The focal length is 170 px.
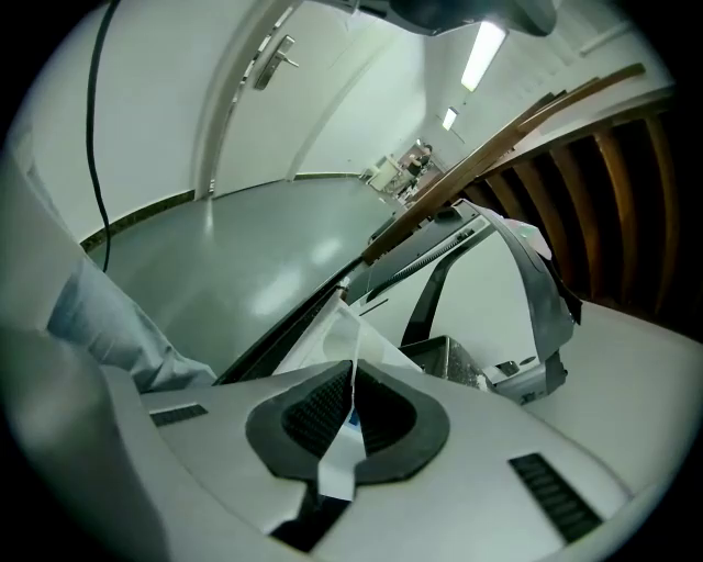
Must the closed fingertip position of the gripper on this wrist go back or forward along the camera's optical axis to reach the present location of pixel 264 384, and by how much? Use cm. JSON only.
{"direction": "back", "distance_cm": 4.1}

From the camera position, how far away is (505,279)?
315 mm

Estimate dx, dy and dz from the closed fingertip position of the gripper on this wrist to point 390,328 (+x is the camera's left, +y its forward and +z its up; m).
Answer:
(-0.124, 0.421, -0.107)

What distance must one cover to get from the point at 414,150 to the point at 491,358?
5.000m

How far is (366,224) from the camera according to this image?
2371 millimetres

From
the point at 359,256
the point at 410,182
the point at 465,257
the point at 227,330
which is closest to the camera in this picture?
the point at 465,257

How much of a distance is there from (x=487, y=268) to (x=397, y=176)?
4349mm

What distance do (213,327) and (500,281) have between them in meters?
1.250

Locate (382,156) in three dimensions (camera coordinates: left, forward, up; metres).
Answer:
(-0.634, 3.227, 2.817)

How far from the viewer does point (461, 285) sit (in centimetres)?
41.0

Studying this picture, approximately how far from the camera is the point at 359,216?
2.391 metres

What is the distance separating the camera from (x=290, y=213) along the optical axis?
1.575 meters

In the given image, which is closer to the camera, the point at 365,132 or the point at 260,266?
the point at 260,266

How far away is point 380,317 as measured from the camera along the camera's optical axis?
0.595 meters

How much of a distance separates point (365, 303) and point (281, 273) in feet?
2.540

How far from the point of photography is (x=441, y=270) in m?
0.490

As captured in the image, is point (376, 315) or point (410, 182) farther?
point (410, 182)

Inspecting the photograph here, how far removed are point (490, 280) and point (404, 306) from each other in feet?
0.881

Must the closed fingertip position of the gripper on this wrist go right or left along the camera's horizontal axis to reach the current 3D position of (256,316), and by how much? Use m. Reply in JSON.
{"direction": "left", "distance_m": 0.608}

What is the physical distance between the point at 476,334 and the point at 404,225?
1239 mm

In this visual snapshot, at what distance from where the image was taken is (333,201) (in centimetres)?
220.4

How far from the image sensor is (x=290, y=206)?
1.623m

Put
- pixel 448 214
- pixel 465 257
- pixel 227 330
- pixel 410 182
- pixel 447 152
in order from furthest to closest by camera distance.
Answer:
pixel 410 182, pixel 447 152, pixel 227 330, pixel 448 214, pixel 465 257

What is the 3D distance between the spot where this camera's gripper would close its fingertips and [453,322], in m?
0.398

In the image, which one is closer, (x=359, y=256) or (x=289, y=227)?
(x=289, y=227)

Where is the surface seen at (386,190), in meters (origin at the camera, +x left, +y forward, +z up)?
(-0.840, 4.104, 2.421)

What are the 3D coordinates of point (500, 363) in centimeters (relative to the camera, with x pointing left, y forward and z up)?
(-40.4, 34.3, -23.3)
